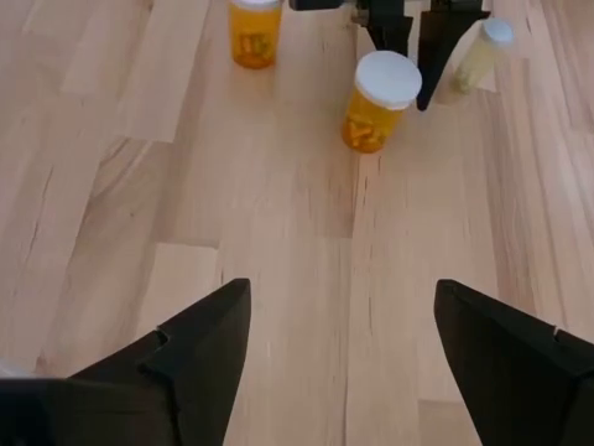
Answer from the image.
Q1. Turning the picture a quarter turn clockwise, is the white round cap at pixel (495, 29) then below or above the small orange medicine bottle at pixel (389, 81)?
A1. below

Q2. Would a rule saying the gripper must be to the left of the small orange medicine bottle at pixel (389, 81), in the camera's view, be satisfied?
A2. yes

